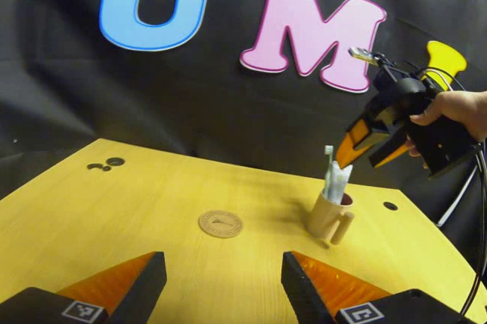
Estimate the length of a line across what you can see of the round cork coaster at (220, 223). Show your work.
Physical size ≈ 9.0 cm
Edges: (198, 224), (243, 224)
Size in pixels = 243 - 198 = 45 px
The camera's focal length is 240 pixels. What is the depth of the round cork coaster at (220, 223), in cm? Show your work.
Distance from the camera = focal length * physical size / size in pixels = 240 * 9.0 / 45 = 48.0 cm
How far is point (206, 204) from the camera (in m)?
0.519
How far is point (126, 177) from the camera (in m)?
0.556
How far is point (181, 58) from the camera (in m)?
0.554
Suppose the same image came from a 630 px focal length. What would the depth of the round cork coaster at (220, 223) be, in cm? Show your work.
Distance from the camera = focal length * physical size / size in pixels = 630 * 9.0 / 45 = 126.0 cm
